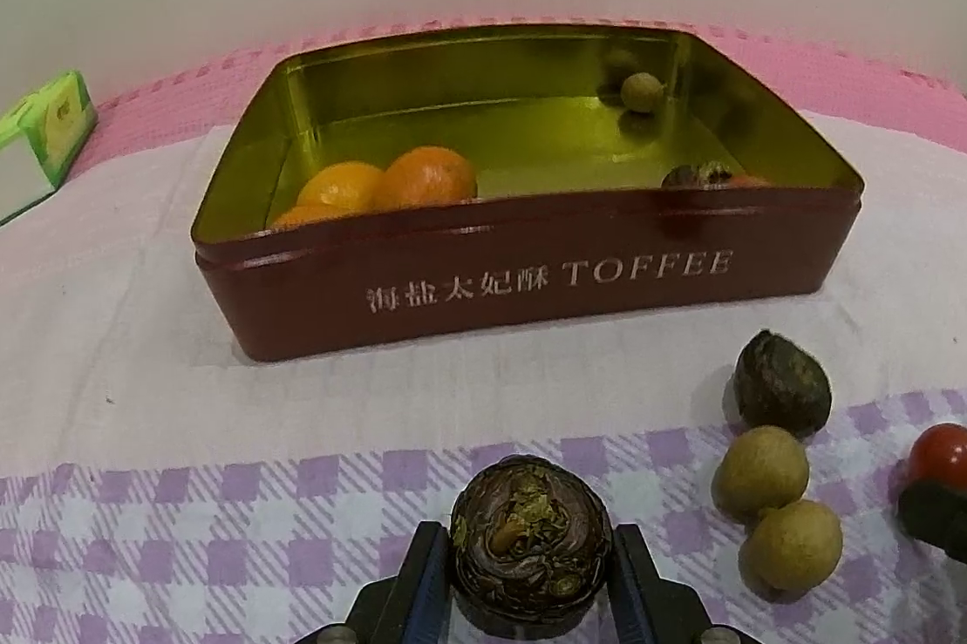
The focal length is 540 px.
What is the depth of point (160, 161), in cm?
25.9
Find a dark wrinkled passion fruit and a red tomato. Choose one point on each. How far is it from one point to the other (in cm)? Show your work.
Dark wrinkled passion fruit: at (530, 532), depth ≈ 10.7 cm
Red tomato: at (947, 454), depth ≈ 12.3 cm
Difference in the image plane ≈ 12.5 cm
Depth difference = 12.3 − 10.7 = 1.6 cm
Straight-line distance = √(difference in the image plane² + depth difference²) = √(12.5² + 1.6²) = 12.6 cm
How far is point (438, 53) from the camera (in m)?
0.247
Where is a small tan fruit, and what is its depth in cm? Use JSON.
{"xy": [792, 552], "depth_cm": 11.7}
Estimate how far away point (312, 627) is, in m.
0.121
